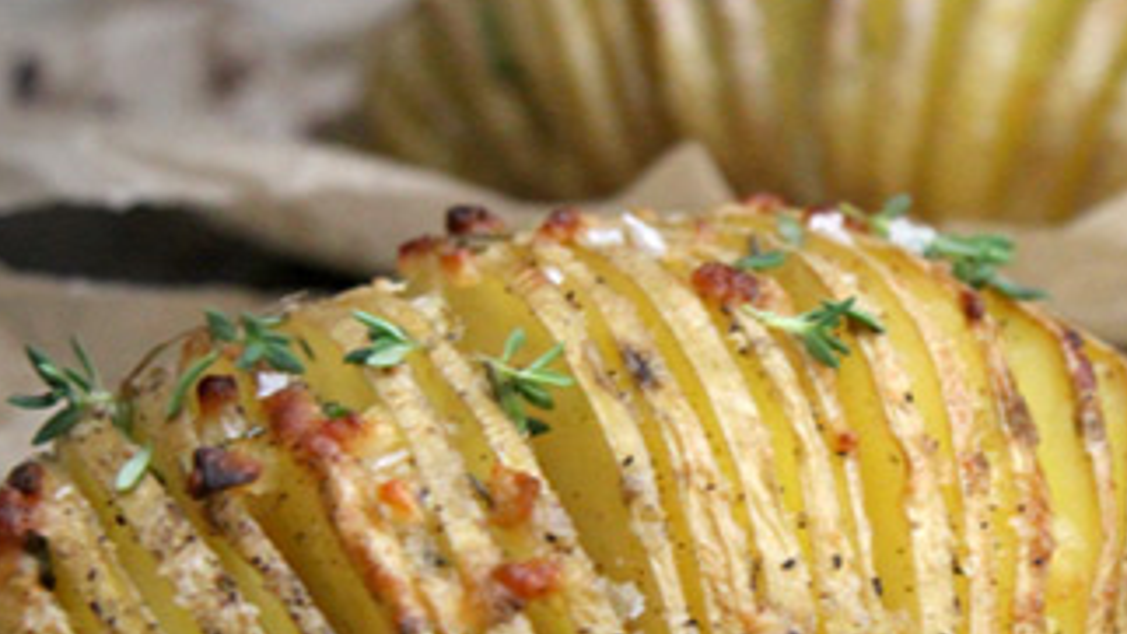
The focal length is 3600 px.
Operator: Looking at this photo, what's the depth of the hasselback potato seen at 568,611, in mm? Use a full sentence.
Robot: The camera sees the hasselback potato seen at 568,611 at a depth of 259 millimeters.
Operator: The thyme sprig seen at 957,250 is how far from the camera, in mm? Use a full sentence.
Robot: In this image, the depth of the thyme sprig seen at 957,250 is roughly 287 millimeters.
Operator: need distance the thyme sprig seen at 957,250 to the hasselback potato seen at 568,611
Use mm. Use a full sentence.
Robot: The straight-line distance between the thyme sprig seen at 957,250 and the hasselback potato seen at 568,611 is 48 millimeters.
